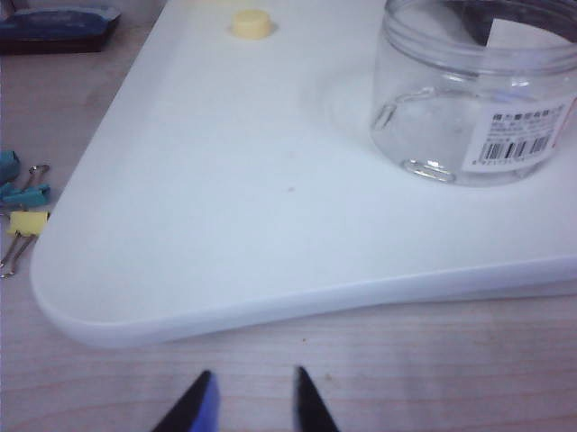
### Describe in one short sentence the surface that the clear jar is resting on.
The jar is on a smooth white board with a rounded corner.

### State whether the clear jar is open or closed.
Open, with no lid on

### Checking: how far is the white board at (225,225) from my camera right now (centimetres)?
20.0 cm.

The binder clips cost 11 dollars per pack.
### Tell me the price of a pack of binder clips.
11 dollars

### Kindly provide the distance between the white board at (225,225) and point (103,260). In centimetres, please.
5.7 cm.

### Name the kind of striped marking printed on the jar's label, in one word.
Barcode

